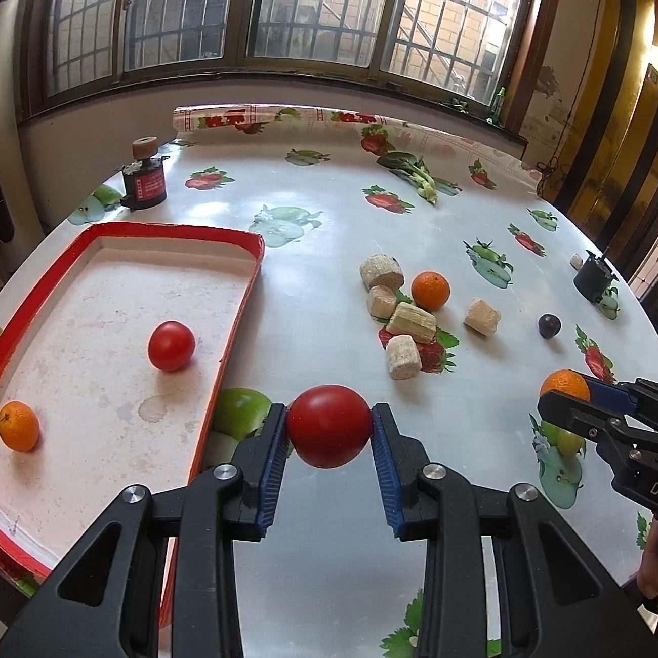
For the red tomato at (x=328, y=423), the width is 1.2 inches.
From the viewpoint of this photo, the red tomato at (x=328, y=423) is 4.1 inches away.
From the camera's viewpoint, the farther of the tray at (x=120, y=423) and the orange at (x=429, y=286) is the orange.
